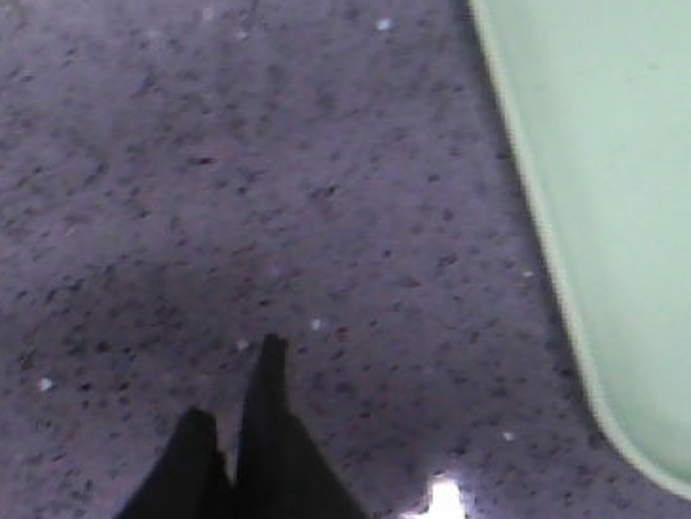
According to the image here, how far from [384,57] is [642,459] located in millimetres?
117

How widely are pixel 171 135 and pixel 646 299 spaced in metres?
0.127

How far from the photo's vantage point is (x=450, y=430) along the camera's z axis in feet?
0.775

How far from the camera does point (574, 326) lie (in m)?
0.231

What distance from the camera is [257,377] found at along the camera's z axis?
0.126 m

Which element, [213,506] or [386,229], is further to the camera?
[386,229]

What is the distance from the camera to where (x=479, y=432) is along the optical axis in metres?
0.237

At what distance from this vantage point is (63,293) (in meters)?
0.230

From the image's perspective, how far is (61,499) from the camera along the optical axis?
0.225 meters

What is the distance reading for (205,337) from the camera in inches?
9.14

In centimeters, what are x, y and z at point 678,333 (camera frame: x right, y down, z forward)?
(8.2, 1.9, 24.3)

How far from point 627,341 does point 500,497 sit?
0.050 metres

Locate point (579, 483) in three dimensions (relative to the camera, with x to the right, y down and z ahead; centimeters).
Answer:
(5.8, 5.5, 23.8)

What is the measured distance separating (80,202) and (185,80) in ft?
0.137

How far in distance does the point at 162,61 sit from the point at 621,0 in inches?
4.72

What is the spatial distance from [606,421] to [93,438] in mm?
124

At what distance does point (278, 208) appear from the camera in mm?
238

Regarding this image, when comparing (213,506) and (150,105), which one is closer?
(213,506)

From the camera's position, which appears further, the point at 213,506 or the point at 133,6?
the point at 133,6

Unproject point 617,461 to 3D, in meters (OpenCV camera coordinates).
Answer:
(0.067, 0.050, 0.240)

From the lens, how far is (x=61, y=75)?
0.237 m
